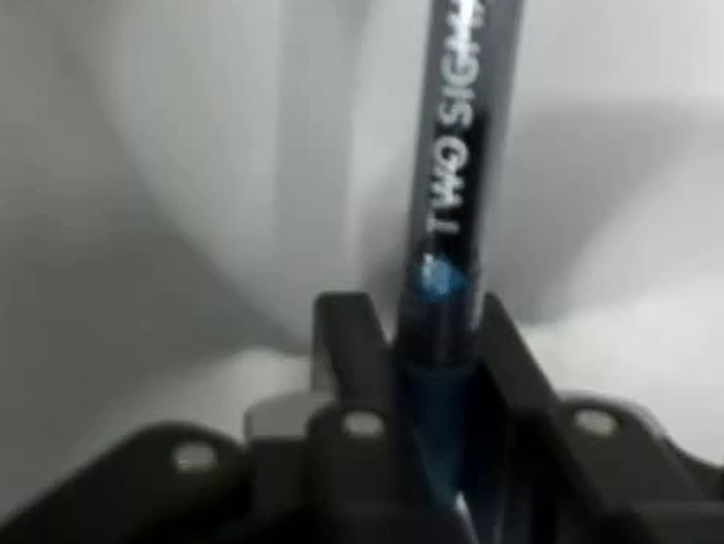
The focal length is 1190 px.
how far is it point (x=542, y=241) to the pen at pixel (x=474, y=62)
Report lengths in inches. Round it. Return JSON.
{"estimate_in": 2}
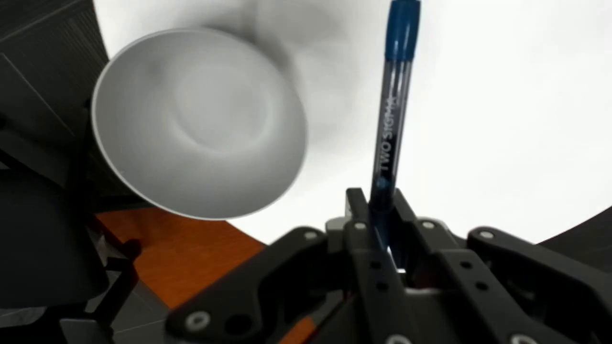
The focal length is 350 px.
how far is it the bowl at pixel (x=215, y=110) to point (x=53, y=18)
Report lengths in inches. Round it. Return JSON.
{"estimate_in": 38}
